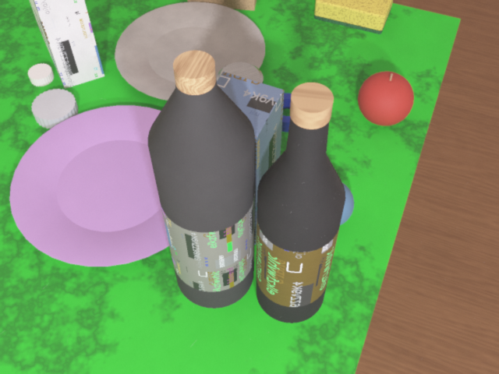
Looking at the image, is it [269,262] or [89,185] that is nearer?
[269,262]

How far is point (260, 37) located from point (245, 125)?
45.2 cm

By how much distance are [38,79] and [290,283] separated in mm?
503

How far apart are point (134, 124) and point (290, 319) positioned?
1.121 feet

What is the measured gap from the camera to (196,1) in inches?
37.71

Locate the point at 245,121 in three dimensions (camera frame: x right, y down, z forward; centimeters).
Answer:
(-0.3, -5.3, 48.3)

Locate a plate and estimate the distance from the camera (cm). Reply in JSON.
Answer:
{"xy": [179, 34], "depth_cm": 91.8}

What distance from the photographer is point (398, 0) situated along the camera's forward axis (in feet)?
7.548

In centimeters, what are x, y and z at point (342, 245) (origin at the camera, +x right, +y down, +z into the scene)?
(10.9, 6.8, 69.8)

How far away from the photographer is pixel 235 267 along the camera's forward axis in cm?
59.3

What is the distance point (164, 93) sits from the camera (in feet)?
2.721

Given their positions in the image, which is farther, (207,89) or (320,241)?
(320,241)

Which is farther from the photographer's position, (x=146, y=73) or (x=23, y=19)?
(x=23, y=19)

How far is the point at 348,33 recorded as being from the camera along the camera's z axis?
925 mm

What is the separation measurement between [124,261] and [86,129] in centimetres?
21.6

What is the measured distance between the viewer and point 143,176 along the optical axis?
0.754 metres

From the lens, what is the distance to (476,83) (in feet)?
6.647

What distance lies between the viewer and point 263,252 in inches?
21.80
